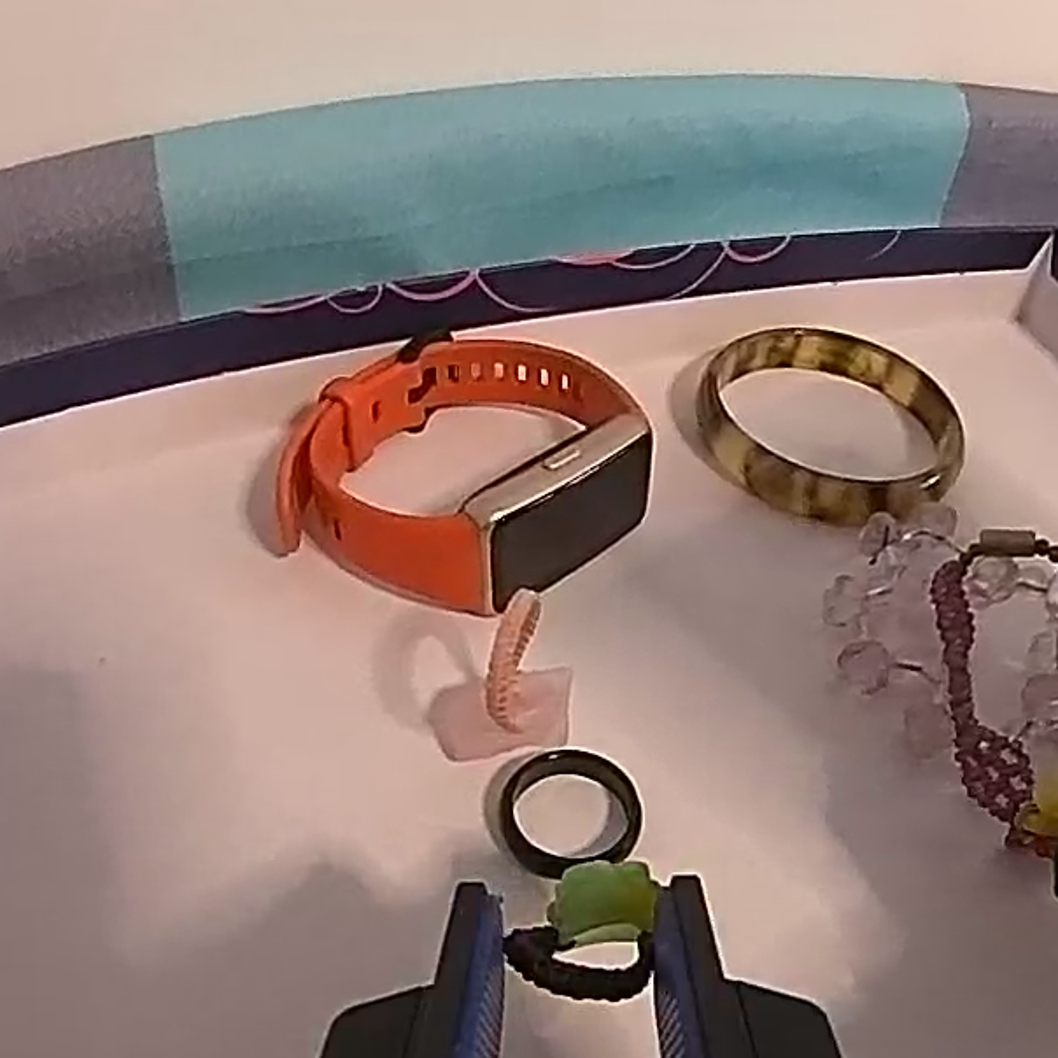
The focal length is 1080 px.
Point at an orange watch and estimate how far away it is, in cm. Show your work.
Position in the image: (575, 496)
Edge pixels: (305, 413), (636, 523)
Size in the image = sqrt((636 - 305)**2 + (523 - 413)**2) = 349 px
Real size ~ 6.7 cm
Depth = focal length * real size / size in the image = 1080 * 6.7 / 349 = 20.7 cm
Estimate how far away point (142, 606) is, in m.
0.189
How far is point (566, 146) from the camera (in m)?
0.272
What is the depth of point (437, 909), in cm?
15.6
